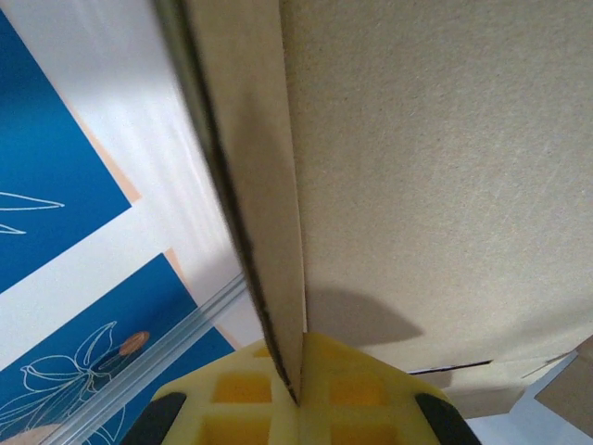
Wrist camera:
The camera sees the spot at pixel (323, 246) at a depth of 4.2 inches.
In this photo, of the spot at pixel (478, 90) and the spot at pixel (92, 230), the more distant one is the spot at pixel (92, 230).
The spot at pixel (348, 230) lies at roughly 4.1 inches from the camera.
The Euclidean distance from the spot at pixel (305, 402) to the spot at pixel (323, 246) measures 2.0 inches.
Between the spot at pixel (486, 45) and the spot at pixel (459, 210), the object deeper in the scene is the spot at pixel (459, 210).
